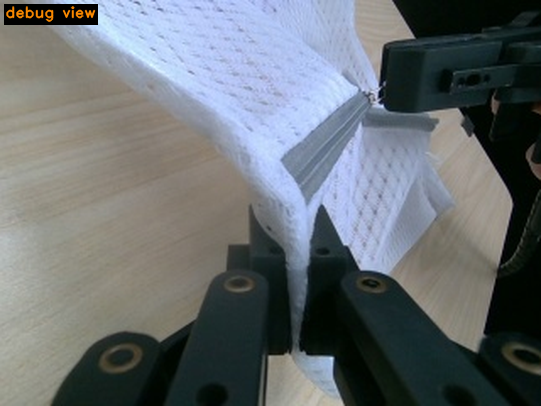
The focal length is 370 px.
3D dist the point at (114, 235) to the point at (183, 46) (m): 0.085
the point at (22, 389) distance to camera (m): 0.086
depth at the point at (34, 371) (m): 0.090
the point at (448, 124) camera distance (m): 0.460
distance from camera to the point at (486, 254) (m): 0.367
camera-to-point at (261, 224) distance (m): 0.093
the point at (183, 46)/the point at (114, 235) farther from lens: point at (183, 46)
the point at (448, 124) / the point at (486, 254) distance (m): 0.173
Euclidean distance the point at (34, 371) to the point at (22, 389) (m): 0.005
